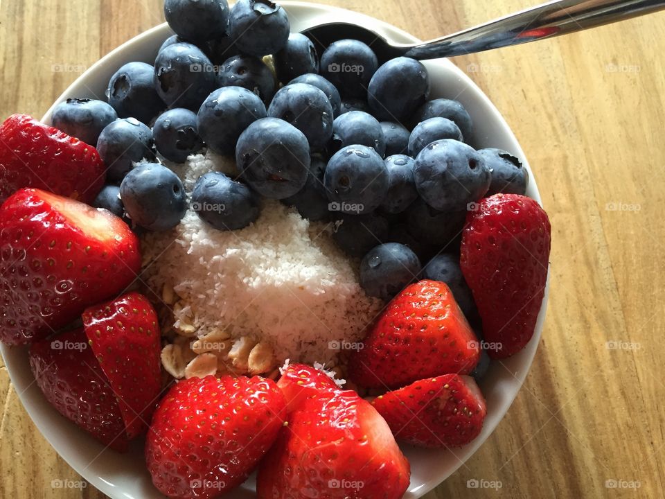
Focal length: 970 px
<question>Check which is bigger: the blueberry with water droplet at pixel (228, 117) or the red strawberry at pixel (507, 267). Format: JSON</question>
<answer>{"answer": "red strawberry"}</answer>
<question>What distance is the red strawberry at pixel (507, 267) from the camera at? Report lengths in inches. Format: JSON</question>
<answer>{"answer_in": 8}</answer>
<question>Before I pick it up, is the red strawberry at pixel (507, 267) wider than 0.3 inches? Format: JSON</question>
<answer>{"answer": true}</answer>
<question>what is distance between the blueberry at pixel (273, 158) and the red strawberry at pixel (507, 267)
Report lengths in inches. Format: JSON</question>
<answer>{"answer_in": 2}</answer>
